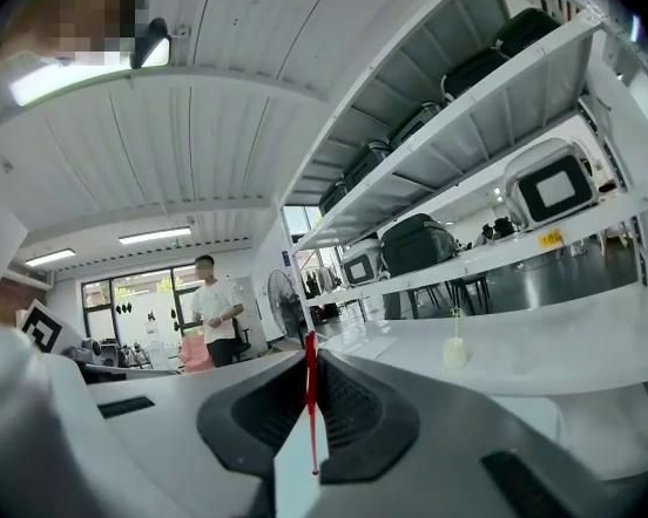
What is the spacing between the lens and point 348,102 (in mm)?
671

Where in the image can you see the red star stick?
(314, 428)

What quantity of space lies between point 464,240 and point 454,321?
15.023 ft

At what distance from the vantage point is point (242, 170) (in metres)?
2.205

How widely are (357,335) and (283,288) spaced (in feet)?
3.509

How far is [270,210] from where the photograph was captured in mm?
3147

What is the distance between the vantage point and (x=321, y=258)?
5750 millimetres

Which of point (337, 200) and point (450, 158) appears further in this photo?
point (337, 200)

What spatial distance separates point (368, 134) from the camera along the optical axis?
3.080 feet

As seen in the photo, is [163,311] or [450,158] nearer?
[450,158]

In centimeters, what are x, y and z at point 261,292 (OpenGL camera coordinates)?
(-149.6, -79.7, -402.7)

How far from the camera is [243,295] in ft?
12.052

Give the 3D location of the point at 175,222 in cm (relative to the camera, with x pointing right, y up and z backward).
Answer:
(-272.9, 70.3, -264.7)

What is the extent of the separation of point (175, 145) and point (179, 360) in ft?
13.245

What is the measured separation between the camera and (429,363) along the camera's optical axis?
605 millimetres

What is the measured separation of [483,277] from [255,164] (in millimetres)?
3070

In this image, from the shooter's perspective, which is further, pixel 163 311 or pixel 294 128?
pixel 163 311

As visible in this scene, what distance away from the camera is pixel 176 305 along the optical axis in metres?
3.365
